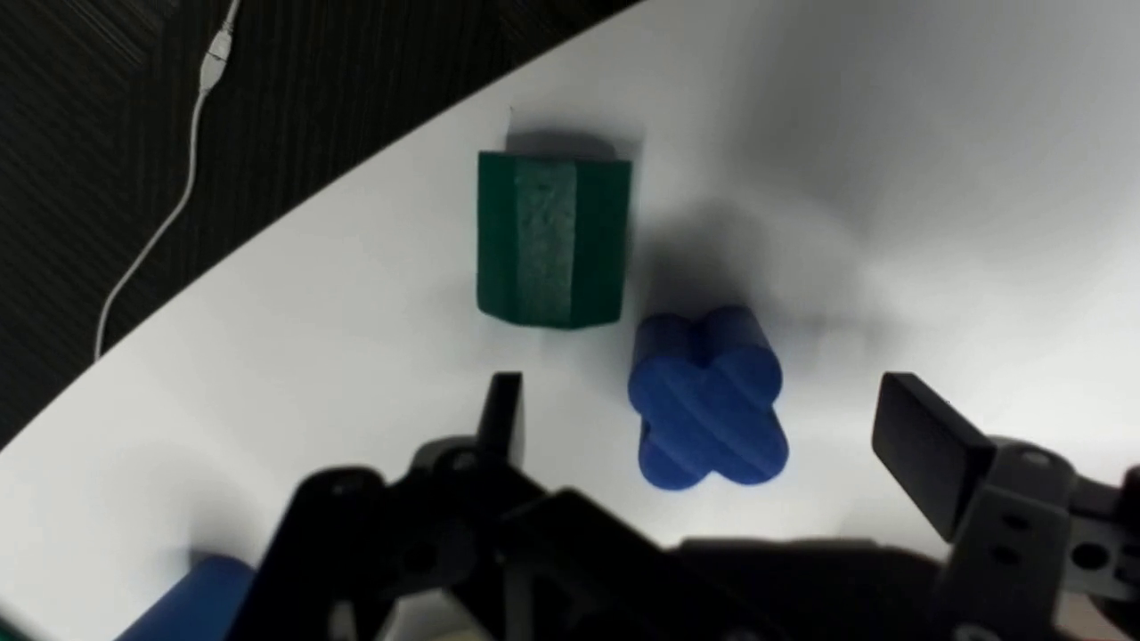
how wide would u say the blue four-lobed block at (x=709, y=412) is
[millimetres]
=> 36 millimeters.
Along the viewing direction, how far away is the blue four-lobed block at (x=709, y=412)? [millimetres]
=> 160 millimeters.
